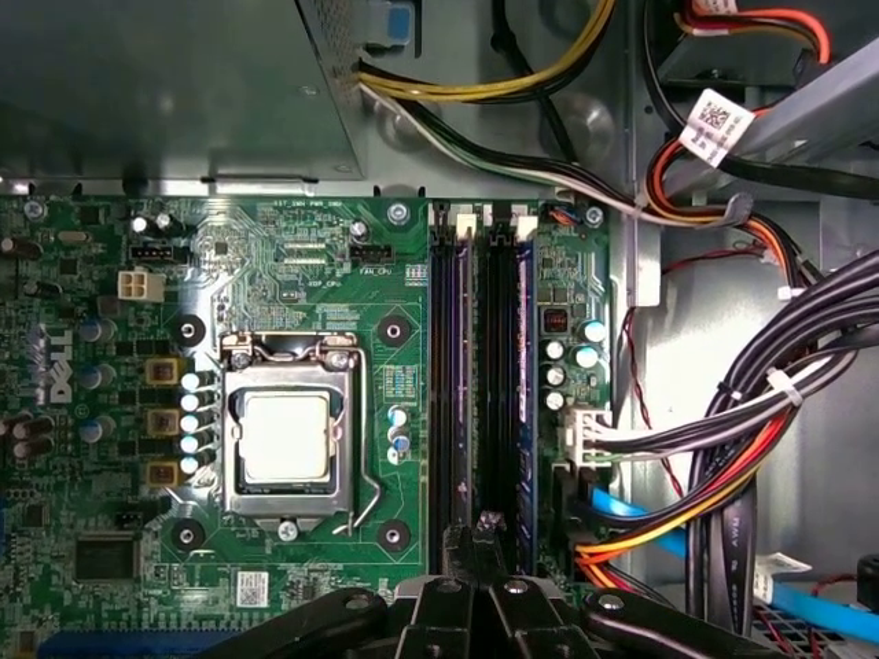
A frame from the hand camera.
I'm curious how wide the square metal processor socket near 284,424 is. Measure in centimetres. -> ~3.1 cm
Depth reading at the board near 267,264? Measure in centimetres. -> ~20.1 cm
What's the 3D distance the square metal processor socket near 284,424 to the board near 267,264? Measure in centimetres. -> ~5.9 cm
